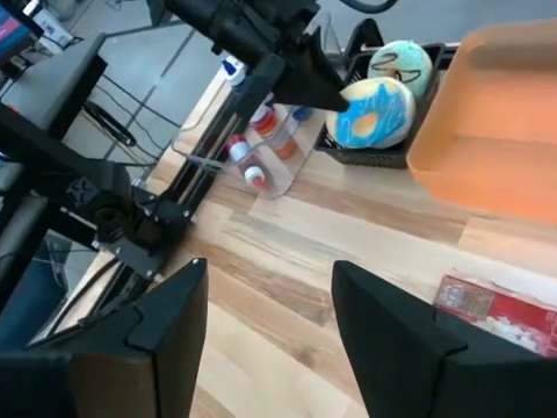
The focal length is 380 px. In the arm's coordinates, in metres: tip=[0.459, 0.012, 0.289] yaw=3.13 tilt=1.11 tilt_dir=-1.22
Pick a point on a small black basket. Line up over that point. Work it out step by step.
Small black basket: pixel (389, 157)
Where the gripper would land: (461, 410)
Gap right in the picture ~ 0.010 m, after correcting for the viewing angle (in raw pixels, the point is left of the landing spot)
Gap up in the picture ~ 0.255 m
Picture right, in the arm's axes = (cos(yaw), sin(yaw)) = (cos(3.13), sin(3.13)) = (-1.000, 0.012)
Picture up, in the arm's axes = (-sin(yaw), cos(yaw)) = (-0.012, -1.000)
Move = gap right * picture right + gap up * picture up = 0.010 * (-1.000, 0.012) + 0.255 * (-0.012, -1.000) = (-0.013, -0.255) m
Target = tip + move = (0.459, 0.012) + (-0.013, -0.255) = (0.446, -0.243) m
Distance to move = sqrt((-0.013)**2 + (-0.255)**2) = 0.255 m
Lined up before the move (within 0.02 m)? 0.255 >= 0.02, so no
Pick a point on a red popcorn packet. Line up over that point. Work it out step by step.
Red popcorn packet: pixel (549, 331)
Where the gripper would land: (461, 410)
Gap right in the picture ~ 0.079 m
Gap up in the picture ~ 0.047 m
Picture right, in the arm's axes = (cos(yaw), sin(yaw)) = (cos(3.13), sin(3.13)) = (-1.000, 0.012)
Picture up, in the arm's axes = (-sin(yaw), cos(yaw)) = (-0.012, -1.000)
Move = gap right * picture right + gap up * picture up = 0.079 * (-1.000, 0.012) + 0.047 * (-0.012, -1.000) = (-0.080, -0.046) m
Target = tip + move = (0.459, 0.012) + (-0.080, -0.046) = (0.379, -0.034) m
Distance to move = sqrt((-0.080)**2 + (-0.046)**2) = 0.092 m
Lined up before the move (within 0.02 m)? 0.092 >= 0.02, so no
